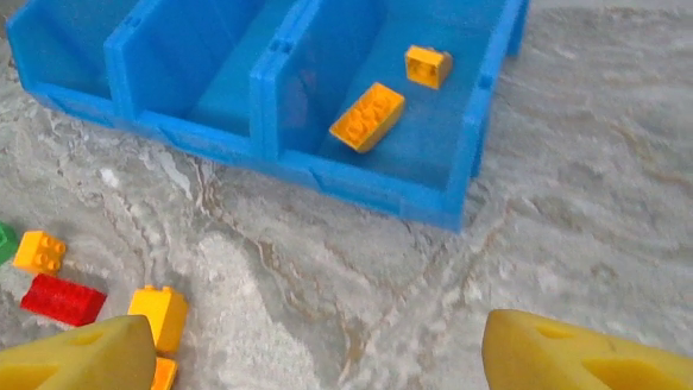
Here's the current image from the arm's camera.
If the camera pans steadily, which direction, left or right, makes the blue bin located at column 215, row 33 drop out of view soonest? Right
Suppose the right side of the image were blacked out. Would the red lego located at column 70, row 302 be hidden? No
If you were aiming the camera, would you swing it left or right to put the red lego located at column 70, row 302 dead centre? Left
